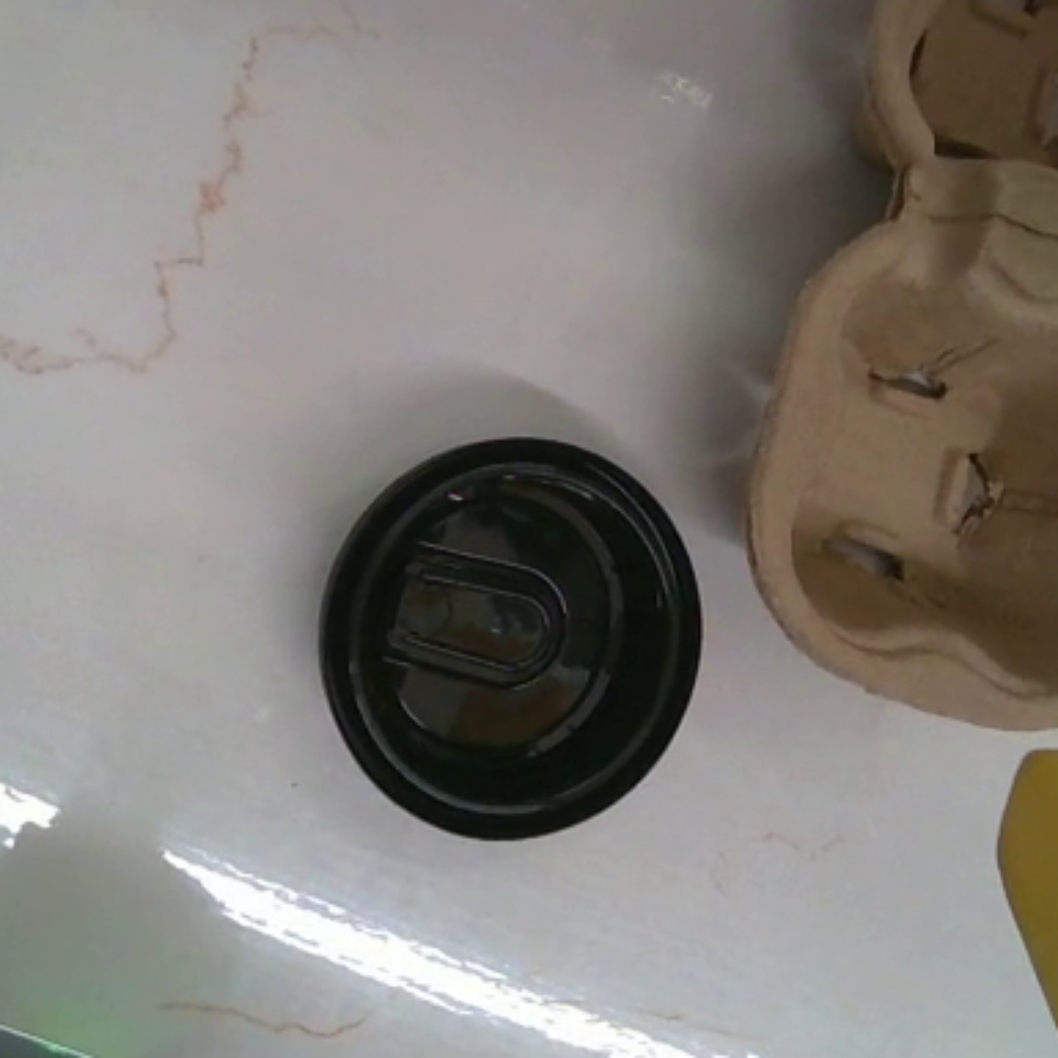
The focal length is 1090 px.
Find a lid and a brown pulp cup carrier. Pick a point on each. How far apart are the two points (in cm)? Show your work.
Lid: at (509, 603), depth ≈ 25.4 cm
Brown pulp cup carrier: at (968, 545), depth ≈ 27.7 cm
Gap in the image plane ≈ 12.0 cm
Depth gap = 27.7 - 25.4 = 2.3 cm
Straight-line distance = √(gap in the image plane² + depth gap²) = √(12.0² + 2.3²) = 12.2 cm
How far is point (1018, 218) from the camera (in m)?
0.24
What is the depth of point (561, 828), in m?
0.24
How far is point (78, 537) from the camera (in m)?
0.25
